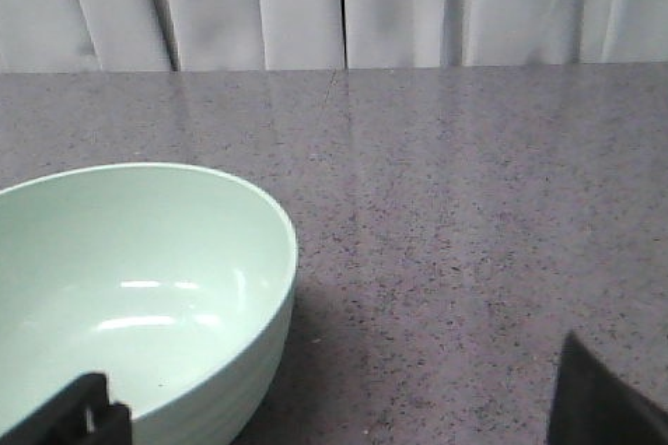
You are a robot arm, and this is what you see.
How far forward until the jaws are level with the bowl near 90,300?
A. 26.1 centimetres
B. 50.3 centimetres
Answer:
A
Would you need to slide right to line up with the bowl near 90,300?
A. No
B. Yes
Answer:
A
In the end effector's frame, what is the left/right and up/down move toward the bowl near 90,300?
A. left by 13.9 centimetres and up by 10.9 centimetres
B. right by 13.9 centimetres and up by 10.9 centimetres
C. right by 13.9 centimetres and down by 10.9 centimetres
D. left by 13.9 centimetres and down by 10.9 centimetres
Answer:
D
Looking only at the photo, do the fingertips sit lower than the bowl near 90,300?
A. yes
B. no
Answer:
A
